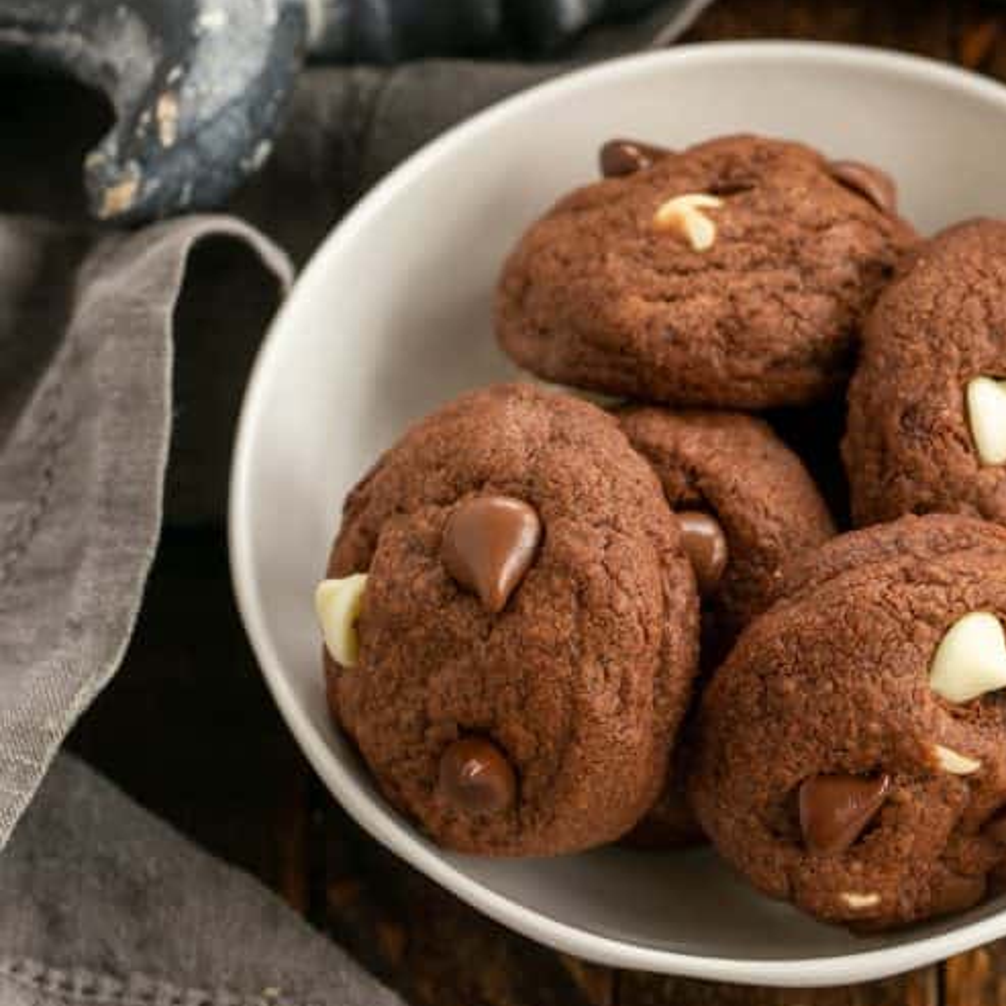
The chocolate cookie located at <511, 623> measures 6.1 centimeters across.
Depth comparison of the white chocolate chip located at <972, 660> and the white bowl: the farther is the white bowl.
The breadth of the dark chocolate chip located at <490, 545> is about 1.2 centimeters.
